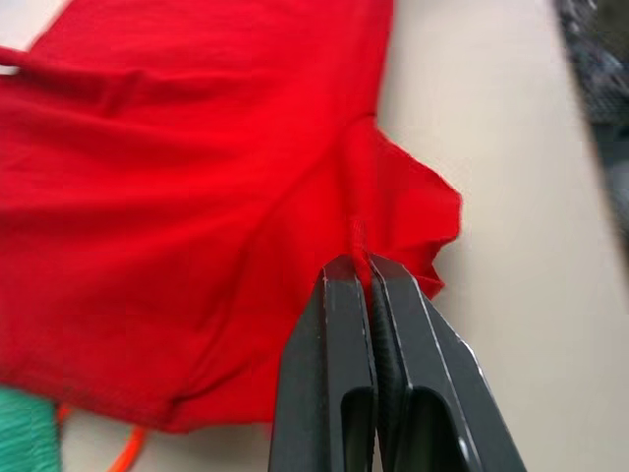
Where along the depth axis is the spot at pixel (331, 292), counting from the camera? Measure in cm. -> 7.1cm
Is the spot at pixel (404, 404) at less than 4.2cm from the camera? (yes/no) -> no
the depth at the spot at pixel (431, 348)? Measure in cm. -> 6.2cm
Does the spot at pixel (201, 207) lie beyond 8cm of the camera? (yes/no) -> yes
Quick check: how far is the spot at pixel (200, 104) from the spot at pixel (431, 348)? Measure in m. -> 0.204m
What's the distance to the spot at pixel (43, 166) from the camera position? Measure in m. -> 0.207m
